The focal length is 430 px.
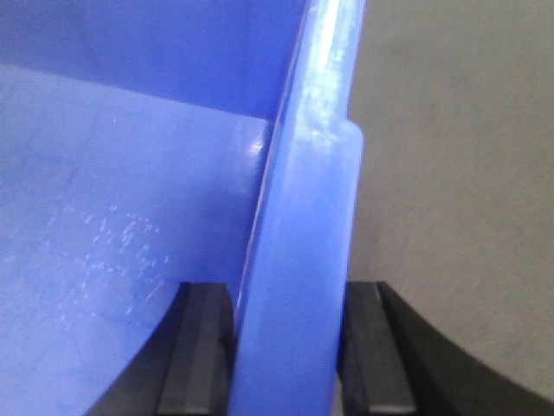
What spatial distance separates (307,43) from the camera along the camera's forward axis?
0.424 ft

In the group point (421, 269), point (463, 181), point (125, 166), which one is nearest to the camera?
point (125, 166)

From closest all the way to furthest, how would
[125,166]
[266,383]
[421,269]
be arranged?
[266,383] < [125,166] < [421,269]

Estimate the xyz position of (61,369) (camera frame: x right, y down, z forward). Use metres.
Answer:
(-0.121, 0.099, 0.243)

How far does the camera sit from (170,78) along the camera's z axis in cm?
28.2

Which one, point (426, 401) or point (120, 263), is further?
point (120, 263)

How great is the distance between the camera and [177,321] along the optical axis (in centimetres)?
9.6

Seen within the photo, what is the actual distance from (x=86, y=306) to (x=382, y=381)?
220mm

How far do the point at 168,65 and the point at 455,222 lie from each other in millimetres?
239

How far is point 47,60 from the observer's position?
0.29m

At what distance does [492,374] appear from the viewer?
0.07 m

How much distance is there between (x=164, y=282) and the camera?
261 millimetres

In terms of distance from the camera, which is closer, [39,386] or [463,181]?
[39,386]

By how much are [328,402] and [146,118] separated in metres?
0.25

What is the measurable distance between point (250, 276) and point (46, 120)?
0.822ft

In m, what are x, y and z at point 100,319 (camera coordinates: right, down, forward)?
(-0.103, 0.073, 0.253)

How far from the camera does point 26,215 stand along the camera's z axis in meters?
0.27

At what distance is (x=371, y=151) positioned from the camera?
352mm

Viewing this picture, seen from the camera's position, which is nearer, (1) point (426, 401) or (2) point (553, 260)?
(1) point (426, 401)

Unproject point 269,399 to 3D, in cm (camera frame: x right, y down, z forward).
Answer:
(-0.1, 4.5, 9.5)

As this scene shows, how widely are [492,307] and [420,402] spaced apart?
0.27 metres

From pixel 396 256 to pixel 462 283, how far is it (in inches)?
1.96

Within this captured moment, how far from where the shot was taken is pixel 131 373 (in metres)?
0.08
